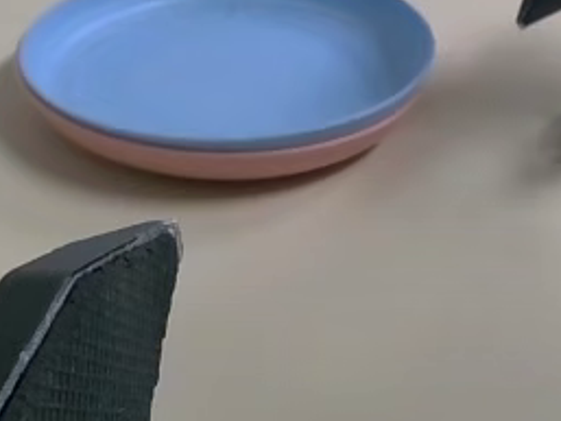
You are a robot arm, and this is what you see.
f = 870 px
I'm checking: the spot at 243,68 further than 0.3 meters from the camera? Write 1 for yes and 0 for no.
1
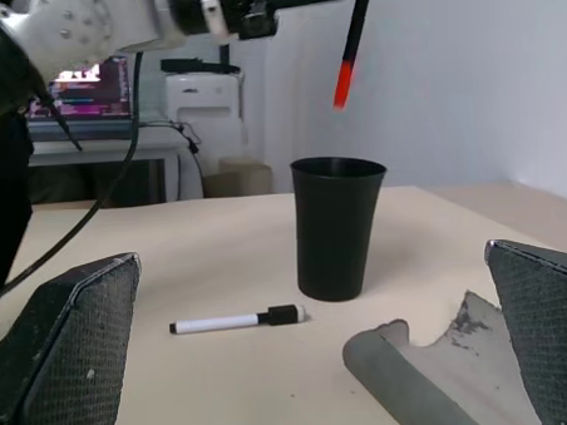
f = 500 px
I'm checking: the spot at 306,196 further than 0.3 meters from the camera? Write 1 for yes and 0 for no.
1
